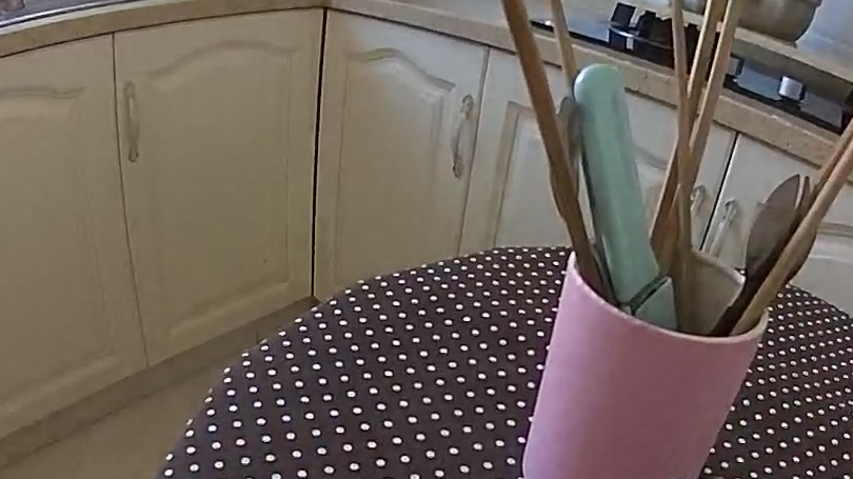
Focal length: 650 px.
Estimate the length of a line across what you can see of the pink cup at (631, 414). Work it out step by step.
Real size ≈ 7.4 cm
Endpoints: (541, 387), (715, 440)
Size in the image = sqrt((715 - 541)^2 + (440 - 387)^2) = 182 px
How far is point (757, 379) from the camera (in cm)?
38.4
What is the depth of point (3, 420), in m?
0.970
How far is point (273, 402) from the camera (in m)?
0.312
